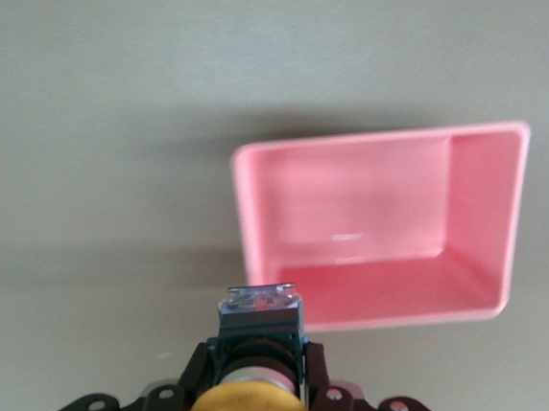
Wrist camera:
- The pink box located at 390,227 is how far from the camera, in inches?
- 10.5 in
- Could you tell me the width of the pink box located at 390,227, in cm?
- 14.6 cm
